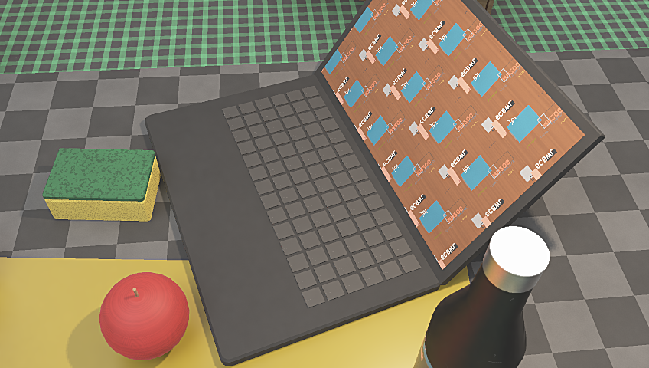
farthest of the bottle at (487, 307) and the laptop at (363, 172) - The laptop.
nearer item, the spot at (540, 254) vs the sponge at (102, 185) - The spot at (540, 254).
depth reading for the spot at (24, 303) - 53.9 centimeters.
